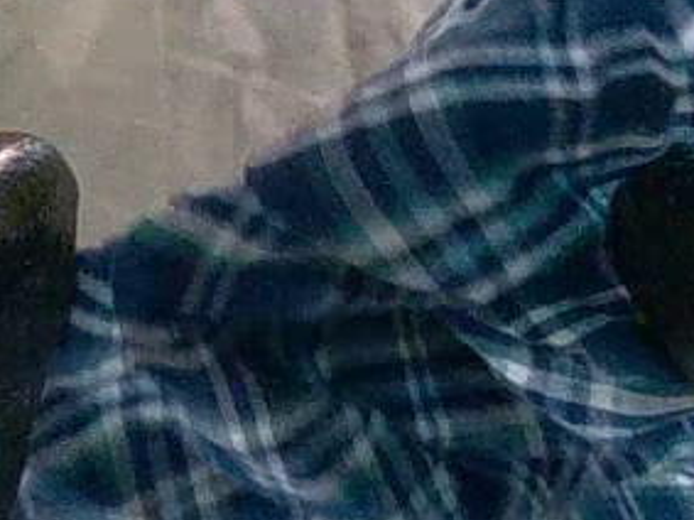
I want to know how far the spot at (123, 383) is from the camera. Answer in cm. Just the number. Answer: 10.6
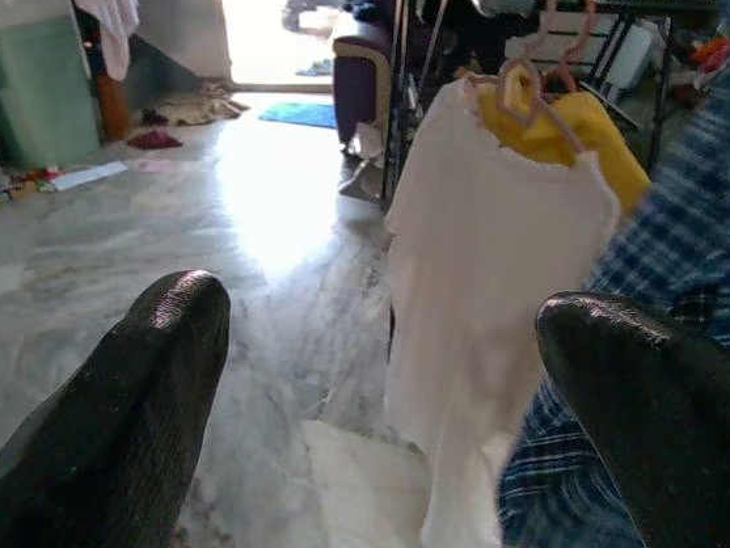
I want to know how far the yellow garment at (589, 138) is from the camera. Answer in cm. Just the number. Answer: 52.6
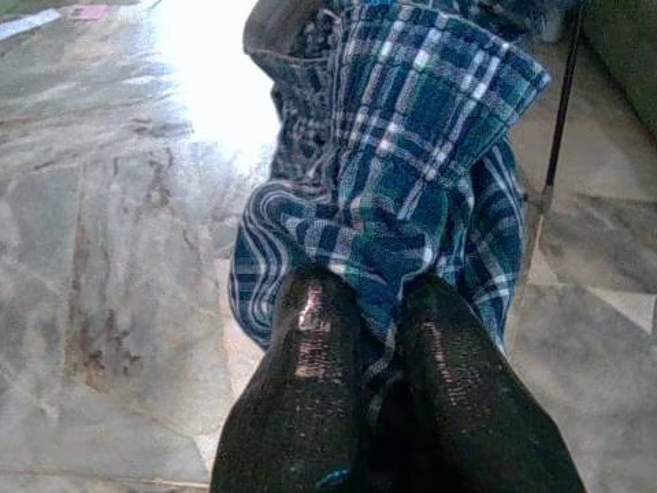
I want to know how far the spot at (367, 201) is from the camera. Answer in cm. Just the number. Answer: 8.6
